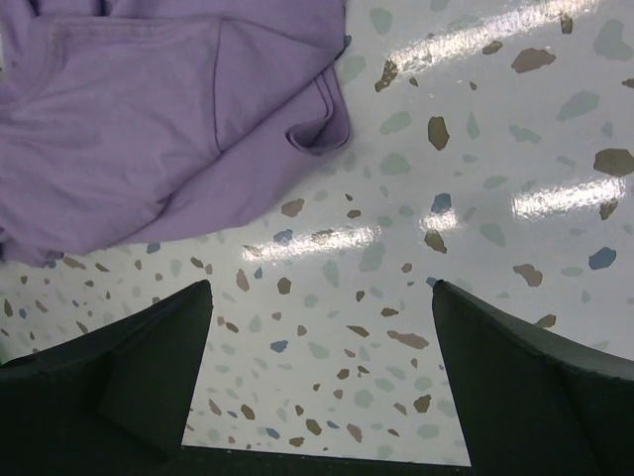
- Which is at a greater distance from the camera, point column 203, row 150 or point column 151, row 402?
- point column 203, row 150
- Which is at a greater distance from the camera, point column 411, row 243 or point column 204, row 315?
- point column 411, row 243
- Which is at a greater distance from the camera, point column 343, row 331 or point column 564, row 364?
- point column 343, row 331
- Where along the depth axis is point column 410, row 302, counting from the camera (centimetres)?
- 28.6 cm
